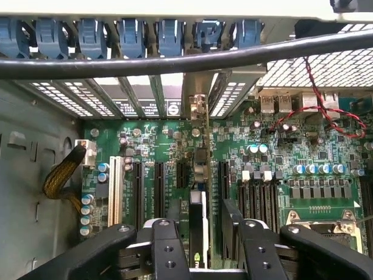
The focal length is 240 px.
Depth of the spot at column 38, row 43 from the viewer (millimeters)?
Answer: 118 mm
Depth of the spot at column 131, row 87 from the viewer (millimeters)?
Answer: 158 mm
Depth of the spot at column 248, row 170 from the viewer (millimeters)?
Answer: 232 mm
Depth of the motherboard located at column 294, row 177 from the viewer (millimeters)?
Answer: 237 mm
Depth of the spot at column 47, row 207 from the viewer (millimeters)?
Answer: 183 mm
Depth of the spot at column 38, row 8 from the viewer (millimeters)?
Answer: 91 mm
